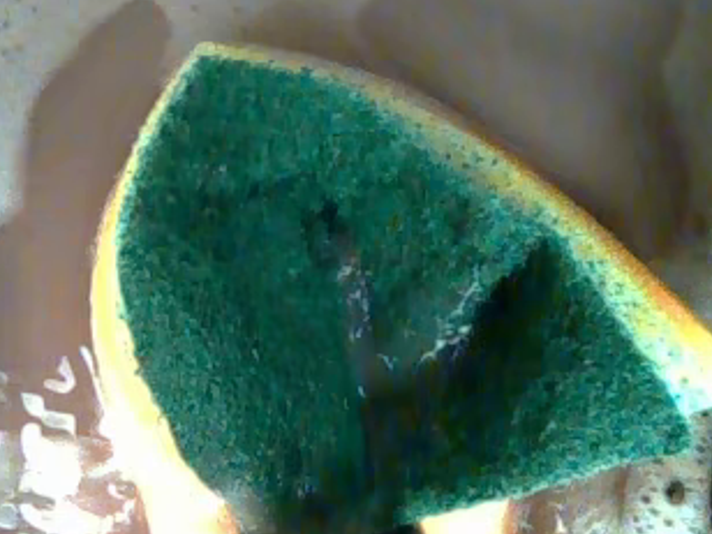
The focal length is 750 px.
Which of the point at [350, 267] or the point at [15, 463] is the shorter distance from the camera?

The point at [350, 267].

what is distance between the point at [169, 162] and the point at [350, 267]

Roughly 2.4 cm.

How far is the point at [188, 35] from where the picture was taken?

Roughly 9.5 cm.

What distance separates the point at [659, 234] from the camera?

Roughly 10.3 cm.

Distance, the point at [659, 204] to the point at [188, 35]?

Roughly 6.6 cm.

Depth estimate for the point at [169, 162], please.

Roughly 8.4 cm.

